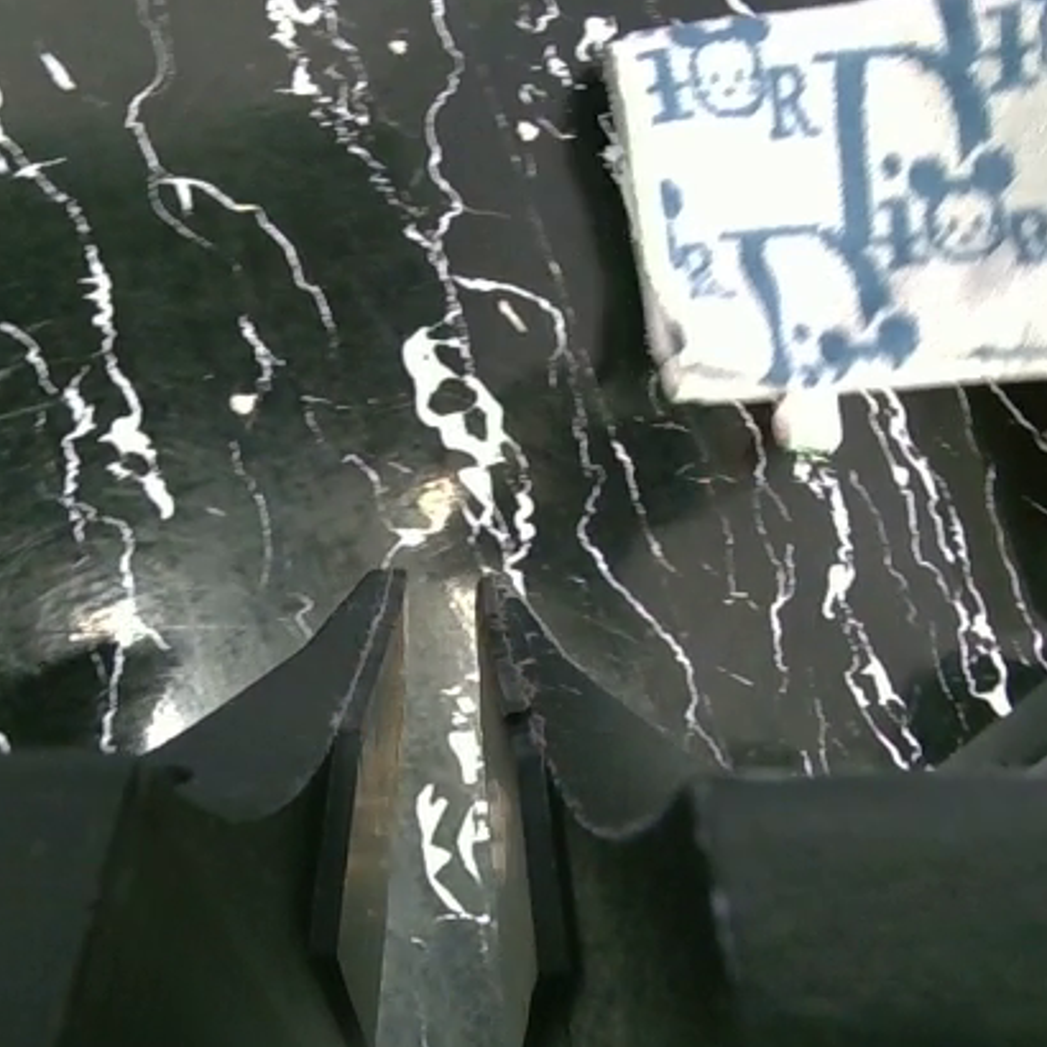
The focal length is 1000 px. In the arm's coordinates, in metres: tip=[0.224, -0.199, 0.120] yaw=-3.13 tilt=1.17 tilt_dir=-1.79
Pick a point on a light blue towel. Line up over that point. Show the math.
Light blue towel: at (941, 187)
Where the gripper would land: (225, 654)
Gap right in the picture ≈ 0.181 m
Gap up in the picture ≈ 0.138 m
Picture right, in the arm's axes = (cos(yaw), sin(yaw)) = (cos(-3.13), sin(-3.13)) = (-1.000, -0.012)
Picture up, in the arm's axes = (-sin(yaw), cos(yaw)) = (0.012, -1.000)
Move = gap right * picture right + gap up * picture up = 0.181 * (-1.000, -0.012) + 0.138 * (0.012, -1.000) = (-0.179, -0.140) m
New position = tip + move = (0.224, -0.199) + (-0.179, -0.140) = (0.045, -0.339) m
Distance to move = sqrt((-0.179)^2 + (-0.140)^2) = 0.227 m
Lined up before the move (within 0.02 m)? 0.227 >= 0.02, so no
